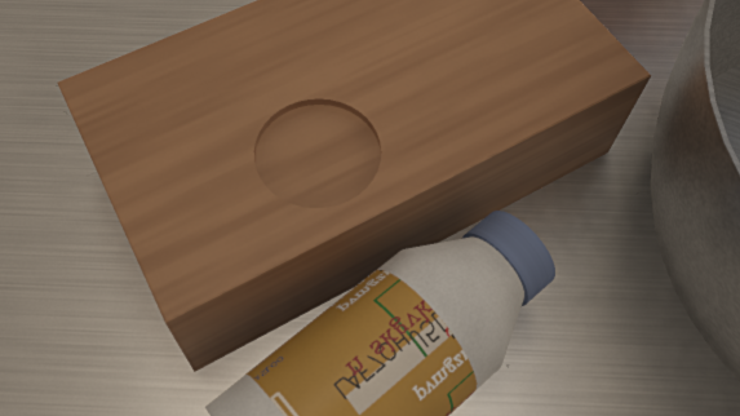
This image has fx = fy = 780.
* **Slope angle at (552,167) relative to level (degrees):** 90
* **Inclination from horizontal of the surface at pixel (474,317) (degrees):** 27
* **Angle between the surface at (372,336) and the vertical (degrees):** 81
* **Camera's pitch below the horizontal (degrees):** 63
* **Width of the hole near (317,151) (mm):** 41
